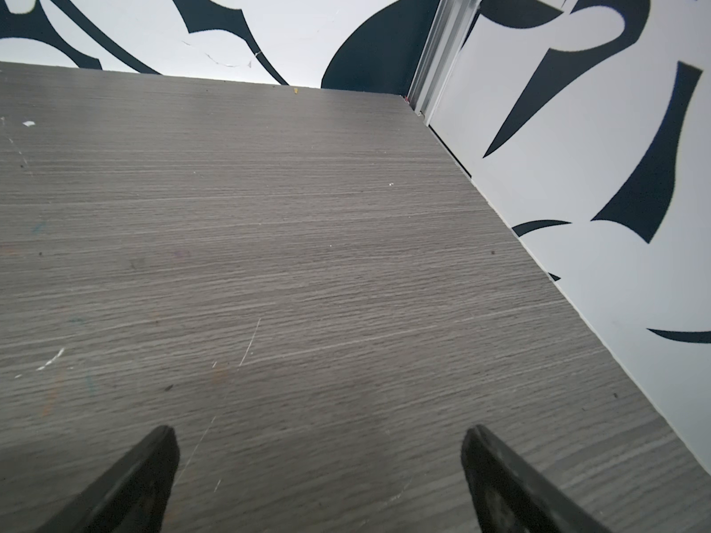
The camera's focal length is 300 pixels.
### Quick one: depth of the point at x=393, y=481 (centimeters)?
14 centimeters from the camera.

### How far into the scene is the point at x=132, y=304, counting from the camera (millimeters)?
The point at x=132, y=304 sits about 156 millimeters away.

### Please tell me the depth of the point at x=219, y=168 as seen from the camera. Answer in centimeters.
Looks like 25 centimeters.

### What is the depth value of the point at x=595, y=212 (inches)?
12 inches from the camera.

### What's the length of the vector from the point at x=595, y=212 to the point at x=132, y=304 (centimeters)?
Close to 37 centimeters.

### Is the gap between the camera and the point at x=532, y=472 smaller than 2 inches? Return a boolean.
false

